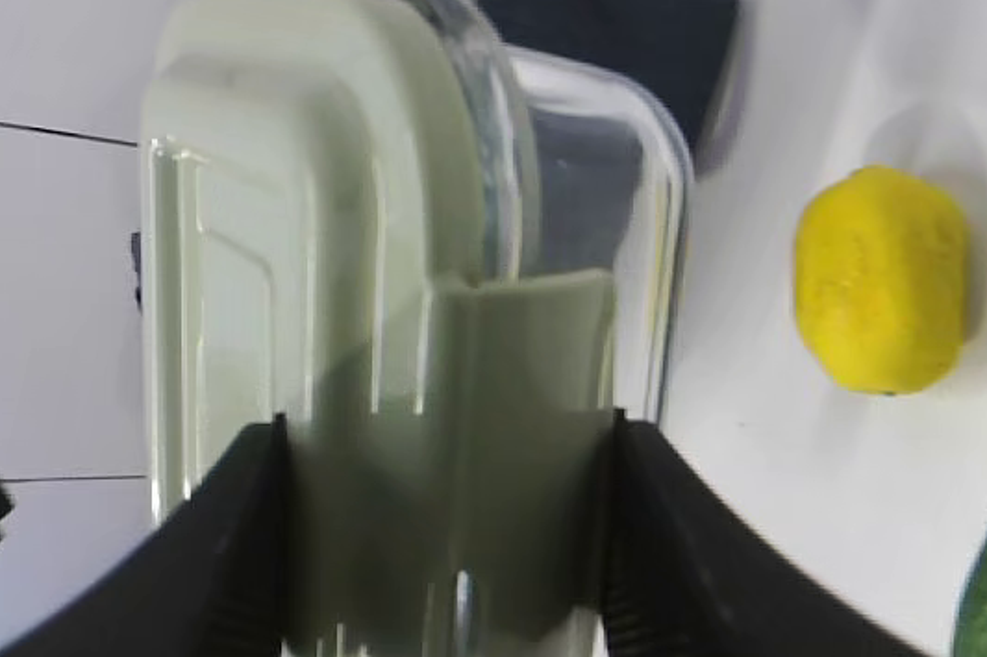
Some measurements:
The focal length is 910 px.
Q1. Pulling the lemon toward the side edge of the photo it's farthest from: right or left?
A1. left

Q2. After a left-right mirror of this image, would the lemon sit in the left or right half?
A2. left

